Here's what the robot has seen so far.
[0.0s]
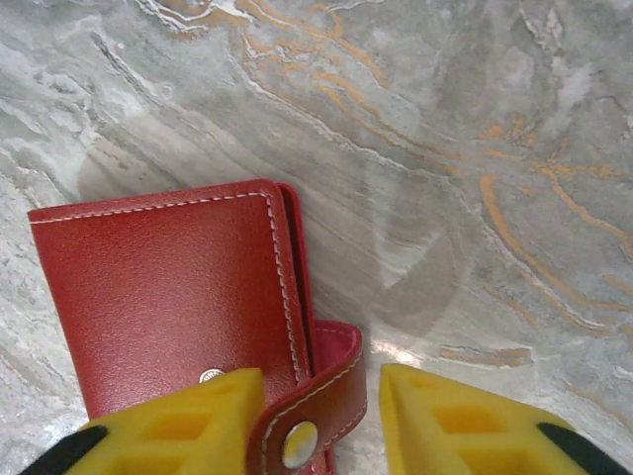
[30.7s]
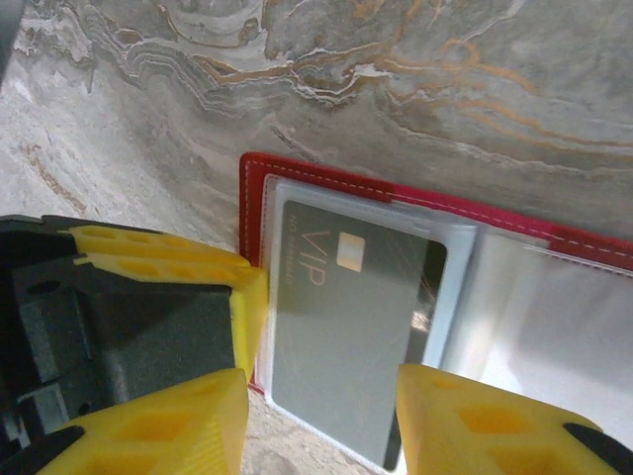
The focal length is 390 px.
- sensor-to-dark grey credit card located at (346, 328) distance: 127 millimeters
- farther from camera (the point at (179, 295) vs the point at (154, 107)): The point at (154, 107)
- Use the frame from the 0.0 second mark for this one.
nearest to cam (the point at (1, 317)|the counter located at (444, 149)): The counter located at (444, 149)
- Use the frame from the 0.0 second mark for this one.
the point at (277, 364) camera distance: 98 millimeters
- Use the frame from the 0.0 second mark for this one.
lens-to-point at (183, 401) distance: 74 millimeters
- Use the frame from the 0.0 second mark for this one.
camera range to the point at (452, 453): 57 millimeters
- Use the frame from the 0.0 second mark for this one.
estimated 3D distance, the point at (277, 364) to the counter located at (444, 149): 68 millimeters
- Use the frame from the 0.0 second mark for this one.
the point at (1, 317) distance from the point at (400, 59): 157 millimeters
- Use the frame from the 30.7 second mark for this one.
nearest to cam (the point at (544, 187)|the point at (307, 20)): The point at (544, 187)
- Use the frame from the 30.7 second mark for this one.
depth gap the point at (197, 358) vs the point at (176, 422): 32 millimeters
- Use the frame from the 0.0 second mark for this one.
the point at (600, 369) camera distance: 103 millimeters
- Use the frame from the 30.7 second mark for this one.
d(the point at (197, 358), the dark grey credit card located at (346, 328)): 48 millimeters
